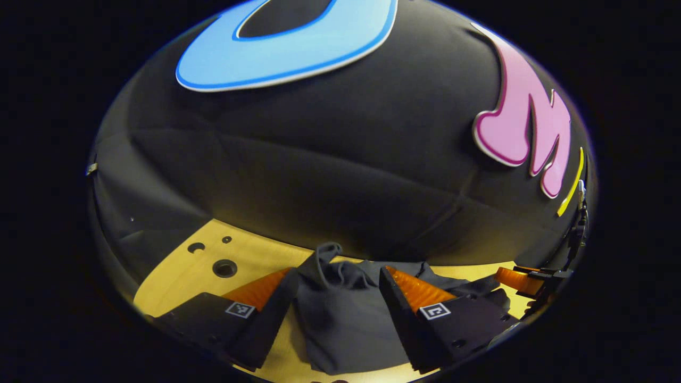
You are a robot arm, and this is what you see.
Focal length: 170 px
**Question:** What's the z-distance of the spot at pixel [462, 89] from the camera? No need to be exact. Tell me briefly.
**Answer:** Around 110 mm.

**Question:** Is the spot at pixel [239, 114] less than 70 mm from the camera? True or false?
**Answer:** False

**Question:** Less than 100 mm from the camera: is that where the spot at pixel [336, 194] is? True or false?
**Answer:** False

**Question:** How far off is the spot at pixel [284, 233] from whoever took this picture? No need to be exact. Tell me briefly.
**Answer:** Looks like 310 mm.

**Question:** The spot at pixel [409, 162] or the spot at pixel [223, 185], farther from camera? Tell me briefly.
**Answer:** That's the spot at pixel [223, 185].

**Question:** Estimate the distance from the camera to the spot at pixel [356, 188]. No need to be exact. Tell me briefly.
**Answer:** I'd say 211 mm.

